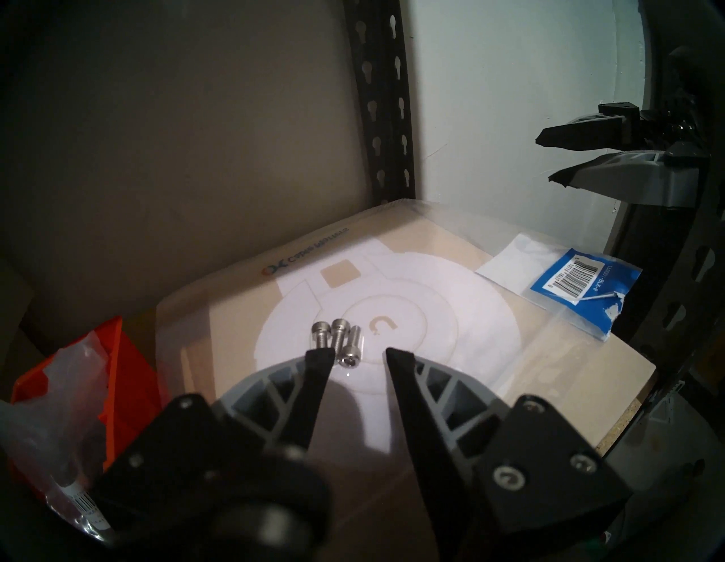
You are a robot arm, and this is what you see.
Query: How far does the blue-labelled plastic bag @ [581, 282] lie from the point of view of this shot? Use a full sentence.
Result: From the look of it, the blue-labelled plastic bag @ [581, 282] is 0.133 m from the camera.
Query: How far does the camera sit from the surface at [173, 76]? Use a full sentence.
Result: In this image, the depth of the surface at [173, 76] is roughly 0.190 m.
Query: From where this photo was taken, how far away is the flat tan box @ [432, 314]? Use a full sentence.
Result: Along the camera's viewing axis, the flat tan box @ [432, 314] is 0.144 m out.
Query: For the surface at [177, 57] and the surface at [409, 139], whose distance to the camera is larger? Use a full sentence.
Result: Ranking the surface at [177, 57] and the surface at [409, 139] by depth, the farther comes out as the surface at [409, 139].
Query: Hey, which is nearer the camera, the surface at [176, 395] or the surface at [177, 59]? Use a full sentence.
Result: Weighing the surface at [176, 395] against the surface at [177, 59] for camera distance, the nearer is the surface at [176, 395].
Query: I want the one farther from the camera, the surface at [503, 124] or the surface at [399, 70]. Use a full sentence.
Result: From the camera's viewpoint, the farther of the surface at [503, 124] and the surface at [399, 70] is the surface at [503, 124].
